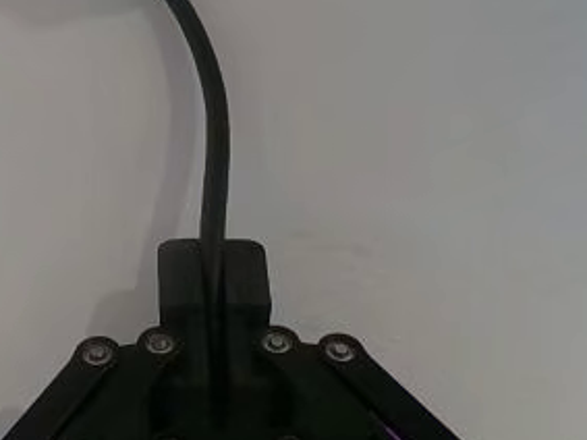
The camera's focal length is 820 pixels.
Give the 3D distance separating the spot at (x=241, y=140) and the spot at (x=550, y=331). Use centimetres. Return JSON.
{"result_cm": 8.2}
What is the distance between the camera and the spot at (x=550, y=331)? Use centimetres. Return JSON.
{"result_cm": 18.0}
Let me know the depth of the spot at (x=403, y=9). Use centimetres. Return JSON.
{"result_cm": 21.7}
Where along the depth axis is the spot at (x=179, y=403), counting from the camera? Use centimetres. Return JSON.
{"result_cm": 14.4}
